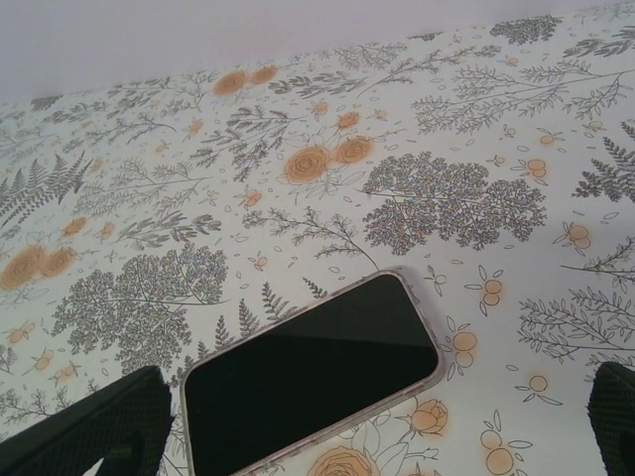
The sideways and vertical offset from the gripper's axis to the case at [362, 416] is 0.011 metres left and 0.105 metres down.
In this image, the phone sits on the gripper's left.
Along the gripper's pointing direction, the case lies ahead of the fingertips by 0.089 metres.
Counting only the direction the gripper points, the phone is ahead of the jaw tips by 0.114 metres.
